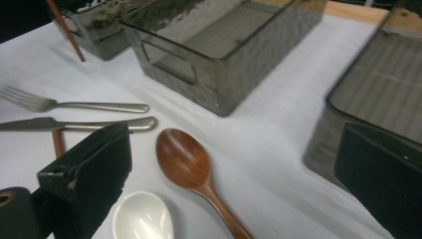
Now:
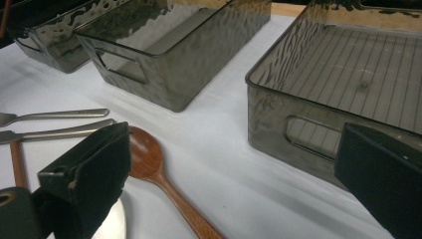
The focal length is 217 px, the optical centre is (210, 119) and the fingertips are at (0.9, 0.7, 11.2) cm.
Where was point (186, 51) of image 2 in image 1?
[243, 56]
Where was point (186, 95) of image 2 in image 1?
[234, 100]
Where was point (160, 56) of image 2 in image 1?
[220, 61]
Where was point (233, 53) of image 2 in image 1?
[282, 56]
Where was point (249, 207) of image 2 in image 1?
[304, 236]
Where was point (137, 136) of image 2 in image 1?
[183, 142]
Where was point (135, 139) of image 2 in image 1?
[181, 145]
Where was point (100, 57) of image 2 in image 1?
[144, 50]
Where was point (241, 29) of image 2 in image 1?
[294, 30]
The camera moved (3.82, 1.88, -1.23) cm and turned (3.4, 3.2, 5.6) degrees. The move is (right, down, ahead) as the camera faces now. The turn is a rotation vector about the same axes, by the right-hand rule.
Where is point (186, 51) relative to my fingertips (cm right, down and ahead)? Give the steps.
Same point in image 1: (243, 56)
Lens distortion: small
Without the rotation = (243, 56) rotated by (-3.4, -3.2, -5.6) degrees = (225, 68)
Parallax in x = 225 − 186 = 39 px
Pixels from centre = 225 − 210 = 15 px
Depth = (focal length × move right − pixels from centre × move ahead) ÷ parallax = (217 × 3.82 − 15 × (-1.23)) ÷ 39 = (828.94 − (-18.45)) ÷ 39 = 847.39 ÷ 39 = 21.7 cm
Right of the camera = (x − centre x) × depth ÷ focal length = (186 − 210) × 21.7 ÷ 217 = -2.4 cm
Down from the camera = (y − centre y) × depth ÷ focal length = (51 − 119) × 21.7 ÷ 217 = -6.8 cm
From the fingertips = (right, down, depth) − fingertips = (-2.4, -6.8, 21.7) − (0.9, 0.7, 11.2) = (-3.3, -7.5, 10.5) cm
Would the fingertips close on that exact spot? no
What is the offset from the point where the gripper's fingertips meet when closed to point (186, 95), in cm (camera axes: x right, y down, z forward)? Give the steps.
Same point in image 1: (234, 100)
Lens distortion: small
Without the rotation = (234, 100) rotated by (-3.4, -3.2, -5.6) degrees = (220, 111)
Parallax in x = 220 − 186 = 34 px
Pixels from centre = 220 − 210 = 10 px
Depth = (focal length × move right − pixels from centre × move ahead) ÷ parallax = (217 × 3.82 − 10 × (-1.23)) ÷ 34 = (828.94 − (-12.3)) ÷ 34 = 841.24 ÷ 34 = 24.7 cm
Right of the camera = (x − centre x) × depth ÷ focal length = (186 − 210) × 24.7 ÷ 217 = -2.7 cm
Down from the camera = (y − centre y) × depth ÷ focal length = (95 − 119) × 24.7 ÷ 217 = -2.7 cm
From the fingertips = (right, down, depth) − fingertips = (-2.7, -2.7, 24.7) − (0.9, 0.7, 11.2) = (-3.6, -3.4, 13.5) cm
Would the fingertips close on that exact spot? no
